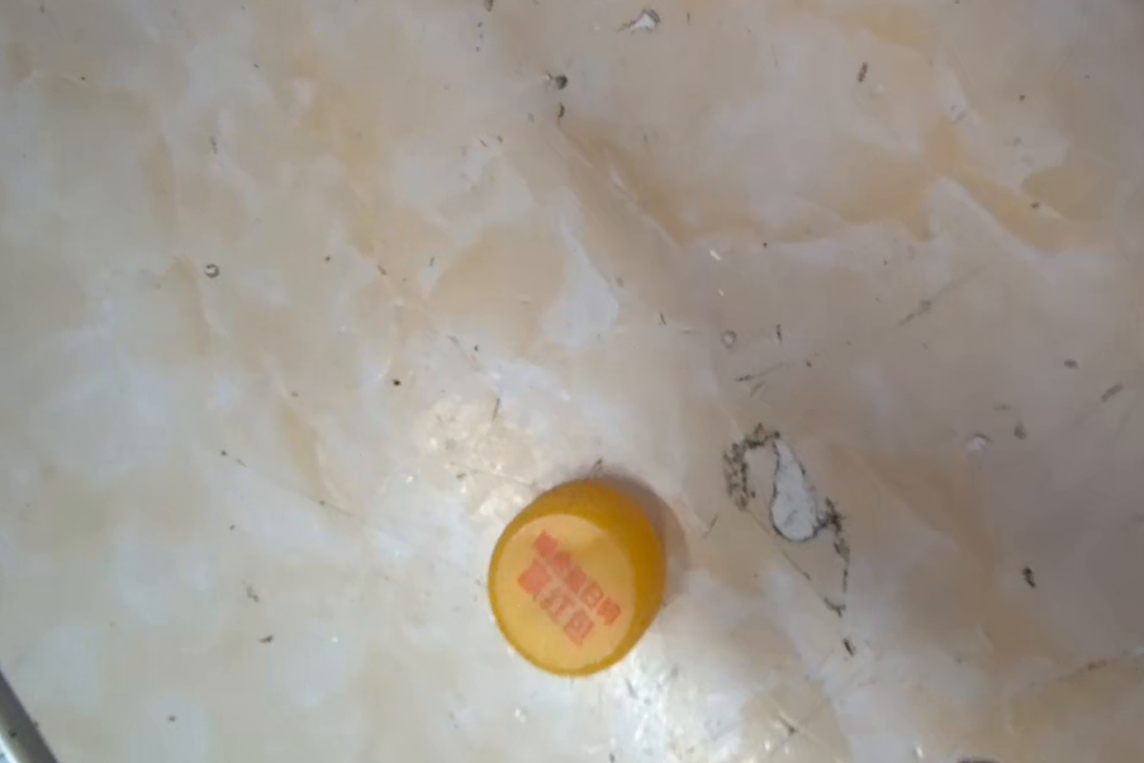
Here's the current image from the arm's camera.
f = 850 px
The true width of the yellow cap at pixel column 578, row 576 is 3.2 centimetres.
Looking through the camera, the yellow cap at pixel column 578, row 576 is about 14.4 centimetres away.
Going straight from the table at pixel column 1097, row 57 to the yellow cap at pixel column 578, row 576 covers 11.8 centimetres.
